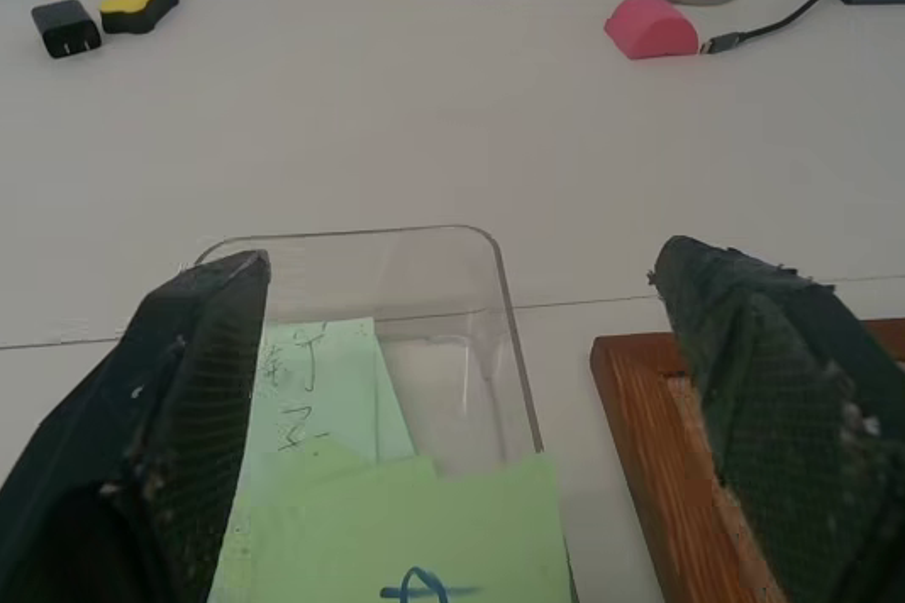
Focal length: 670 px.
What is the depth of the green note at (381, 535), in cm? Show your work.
Real size ≈ 8.8 cm
Opposite edges: (249, 535), (561, 535)
Size in the image = 561 − 249 = 312 px
Distance from the camera = focal length × real size ÷ size in the image = 670 × 8.8 ÷ 312 = 18.9 cm
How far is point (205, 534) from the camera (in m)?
0.071
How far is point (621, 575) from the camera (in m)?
0.183
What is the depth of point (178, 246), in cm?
30.4
